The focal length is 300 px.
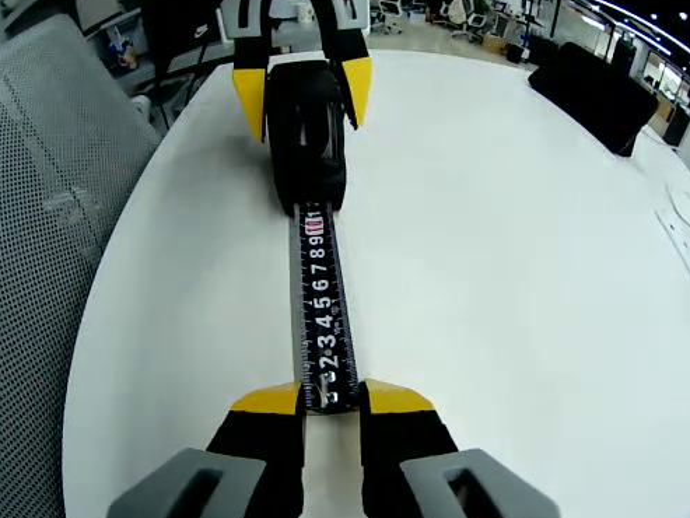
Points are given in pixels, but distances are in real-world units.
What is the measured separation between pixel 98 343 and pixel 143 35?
3.964 ft

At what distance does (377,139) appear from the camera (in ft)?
0.808

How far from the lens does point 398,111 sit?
28.2cm

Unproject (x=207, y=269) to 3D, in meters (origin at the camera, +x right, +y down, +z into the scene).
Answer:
(-0.081, 0.007, 0.163)

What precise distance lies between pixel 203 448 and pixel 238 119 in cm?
29.2

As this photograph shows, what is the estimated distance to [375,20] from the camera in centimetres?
321.7

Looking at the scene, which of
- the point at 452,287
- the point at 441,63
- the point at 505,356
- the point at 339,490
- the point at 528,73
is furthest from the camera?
the point at 528,73

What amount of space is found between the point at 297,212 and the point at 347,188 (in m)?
0.049

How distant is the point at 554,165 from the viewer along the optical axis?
24.2cm

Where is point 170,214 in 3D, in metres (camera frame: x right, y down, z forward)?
(-0.128, -0.032, 0.190)

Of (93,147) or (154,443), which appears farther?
(93,147)

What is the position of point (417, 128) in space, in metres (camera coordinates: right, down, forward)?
(0.072, -0.125, 0.262)

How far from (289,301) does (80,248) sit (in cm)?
18.2

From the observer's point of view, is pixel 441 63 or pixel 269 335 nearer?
pixel 269 335

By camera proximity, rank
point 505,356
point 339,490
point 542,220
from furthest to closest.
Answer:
point 542,220
point 505,356
point 339,490

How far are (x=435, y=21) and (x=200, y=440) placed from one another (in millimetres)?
5341

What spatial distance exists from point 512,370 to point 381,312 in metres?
0.079

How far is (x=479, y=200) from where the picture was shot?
20.2 centimetres

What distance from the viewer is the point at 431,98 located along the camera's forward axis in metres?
0.309

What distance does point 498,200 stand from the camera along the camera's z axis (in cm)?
20.4

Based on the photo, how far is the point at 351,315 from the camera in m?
0.149

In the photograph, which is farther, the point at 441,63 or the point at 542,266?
the point at 441,63

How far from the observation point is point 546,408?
0.115m
